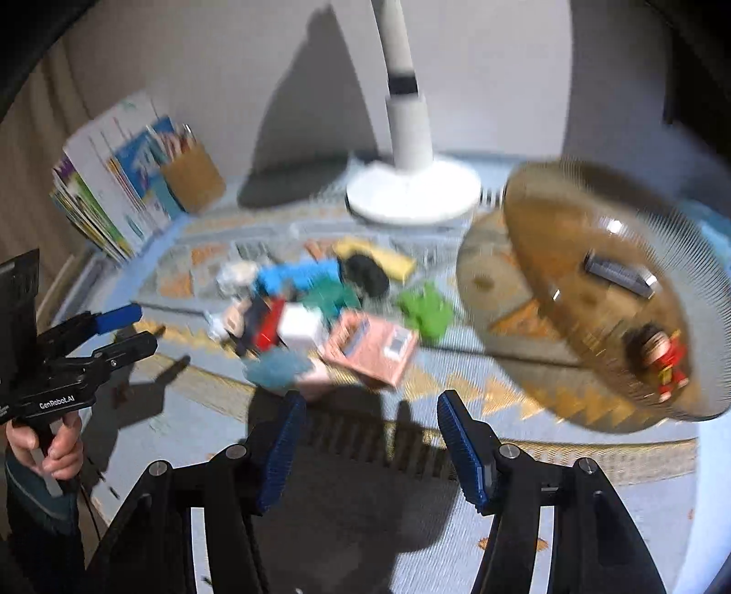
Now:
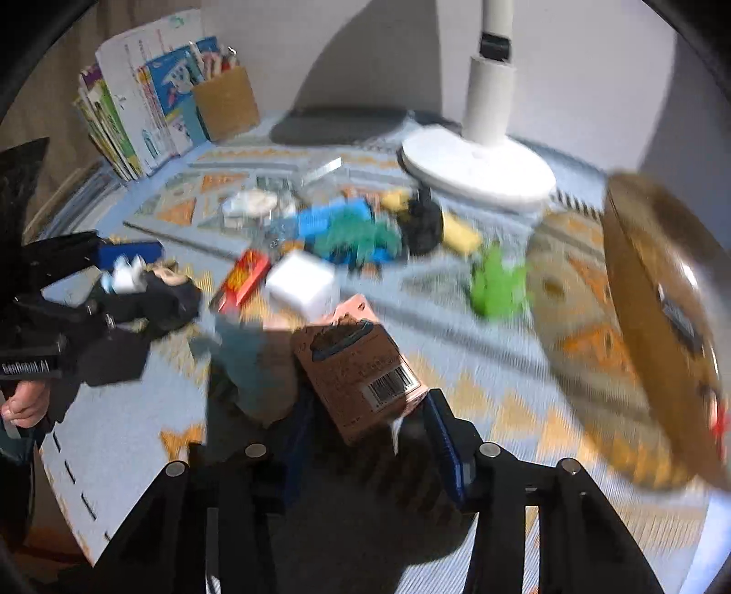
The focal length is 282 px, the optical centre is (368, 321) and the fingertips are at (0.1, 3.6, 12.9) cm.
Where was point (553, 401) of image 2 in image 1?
[491, 372]
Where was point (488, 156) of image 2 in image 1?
[418, 182]
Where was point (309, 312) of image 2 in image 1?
[315, 343]
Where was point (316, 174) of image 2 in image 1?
[284, 236]
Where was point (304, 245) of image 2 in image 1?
[291, 299]
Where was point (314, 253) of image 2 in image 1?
[300, 302]
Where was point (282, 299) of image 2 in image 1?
[291, 339]
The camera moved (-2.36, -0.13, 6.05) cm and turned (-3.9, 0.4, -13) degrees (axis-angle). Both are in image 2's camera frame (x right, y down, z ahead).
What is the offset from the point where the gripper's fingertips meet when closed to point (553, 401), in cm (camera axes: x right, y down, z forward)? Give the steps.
Same point in image 1: (491, 372)
Lens distortion: too large to triangulate
Estimated depth ≈ 12.2 cm
Right of the camera ≈ 9.8 cm
Down from the camera ≈ 4.2 cm
Offset = (right, down, depth) - fingertips = (9.8, 4.2, 12.2) - (0.1, 3.6, 12.9) = (9.7, 0.6, -0.7) cm
Would closing now pinch that exact spot? no
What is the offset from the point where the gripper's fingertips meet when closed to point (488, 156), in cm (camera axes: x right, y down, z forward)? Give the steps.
Same point in image 1: (418, 182)
Lens distortion: too large to triangulate
Estimated depth ≈ 22.1 cm
Right of the camera ≈ 11.7 cm
Down from the camera ≈ -16.1 cm
Offset = (right, down, depth) - fingertips = (11.7, -16.1, 22.1) - (0.1, 3.6, 12.9) = (11.6, -19.7, 9.2) cm
Would closing now pinch that exact spot? no
